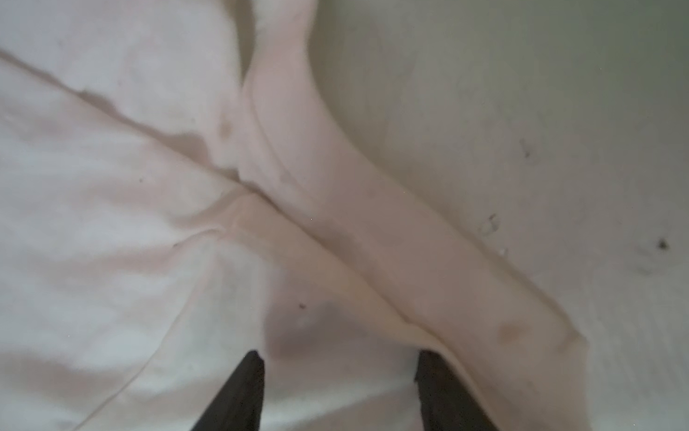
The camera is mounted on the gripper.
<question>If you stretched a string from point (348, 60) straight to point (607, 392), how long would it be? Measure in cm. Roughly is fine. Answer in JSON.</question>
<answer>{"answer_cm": 11}</answer>
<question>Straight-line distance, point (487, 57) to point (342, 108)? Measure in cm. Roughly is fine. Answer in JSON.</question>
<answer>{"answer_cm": 4}</answer>
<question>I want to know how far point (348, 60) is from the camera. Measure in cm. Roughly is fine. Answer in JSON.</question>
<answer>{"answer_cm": 9}</answer>
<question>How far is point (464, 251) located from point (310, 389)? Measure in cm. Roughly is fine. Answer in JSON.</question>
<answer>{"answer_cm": 6}</answer>
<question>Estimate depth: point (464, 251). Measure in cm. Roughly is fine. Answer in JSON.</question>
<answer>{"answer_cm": 9}</answer>
